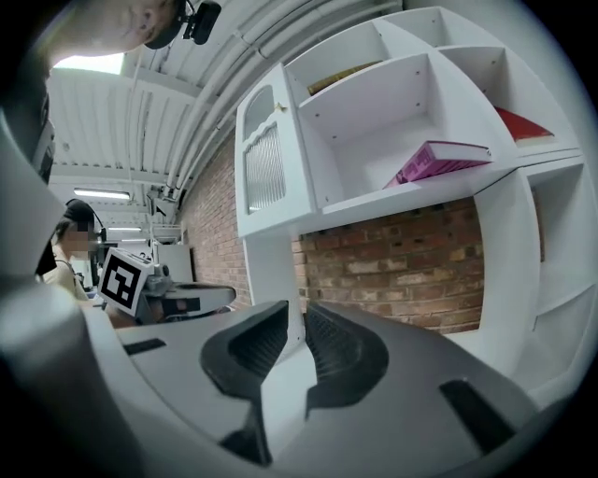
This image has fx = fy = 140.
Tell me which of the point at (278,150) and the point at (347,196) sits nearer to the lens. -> The point at (278,150).
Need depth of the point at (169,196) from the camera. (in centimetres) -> Around 232.3 centimetres.
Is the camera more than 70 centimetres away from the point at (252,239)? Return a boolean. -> False
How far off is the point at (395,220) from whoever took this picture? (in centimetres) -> Around 44.1 centimetres.
